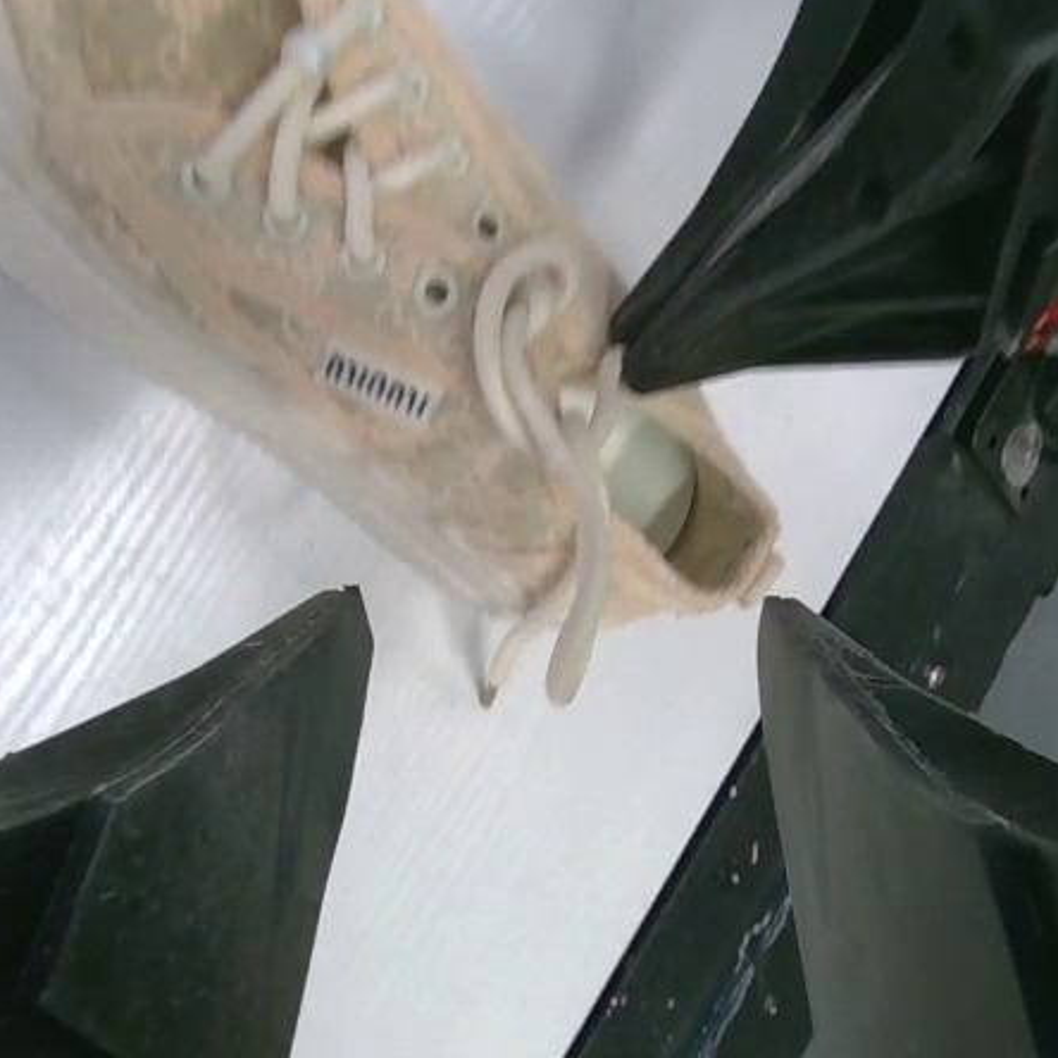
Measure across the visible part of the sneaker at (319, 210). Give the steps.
True size ≈ 9.3 cm
Edges: (153, 377), (463, 67)
Size in the image = √((463 - 153)² + (377 - 67)²) = 438 px
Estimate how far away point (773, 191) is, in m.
0.196
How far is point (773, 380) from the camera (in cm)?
36.4
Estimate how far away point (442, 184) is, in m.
0.211
